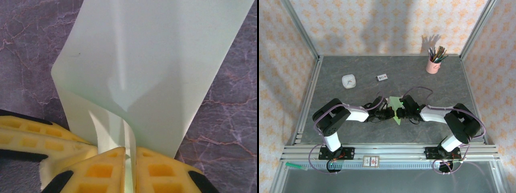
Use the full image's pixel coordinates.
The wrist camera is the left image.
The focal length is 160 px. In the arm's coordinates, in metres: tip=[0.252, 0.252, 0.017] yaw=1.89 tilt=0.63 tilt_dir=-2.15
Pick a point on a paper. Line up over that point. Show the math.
Paper: at (152, 60)
Spot straight below the gripper: (132, 153)
Offset right in the image ≈ 0.014 m
Offset up in the image ≈ 0.054 m
Image right, in the arm's axes = (cos(yaw), sin(yaw)) = (cos(1.89), sin(1.89)) = (-0.314, 0.949)
Image up, in the arm's axes = (-sin(yaw), cos(yaw)) = (-0.949, -0.314)
Move = offset right × image right + offset up × image up = 0.014 × (-0.314, 0.949) + 0.054 × (-0.949, -0.314) = (-0.056, -0.004) m
New position = tip + move = (0.252, 0.252) + (-0.056, -0.004) = (0.196, 0.248) m
Distance to move = √((-0.056)² + (-0.004)²) = 0.056 m
Lined up already (within 0.02 m)? 0.056 ≥ 0.02, so no
